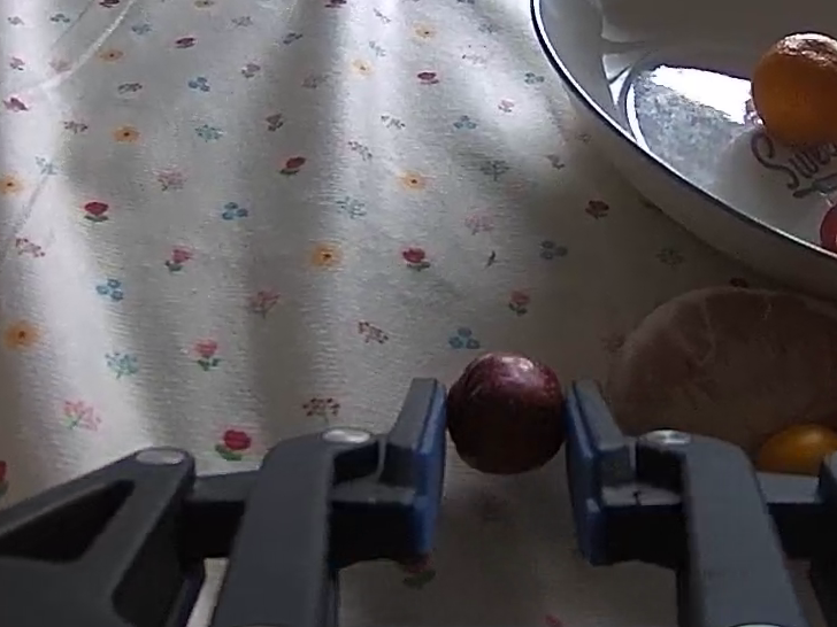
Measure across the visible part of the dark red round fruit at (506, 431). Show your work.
Actual span ≈ 2.1 cm
Endpoints: (506, 354), (506, 475)
Span in pixels = 475 − 354 = 121 px
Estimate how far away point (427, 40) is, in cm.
30.3
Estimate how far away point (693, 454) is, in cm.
9.8
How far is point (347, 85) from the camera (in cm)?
25.6
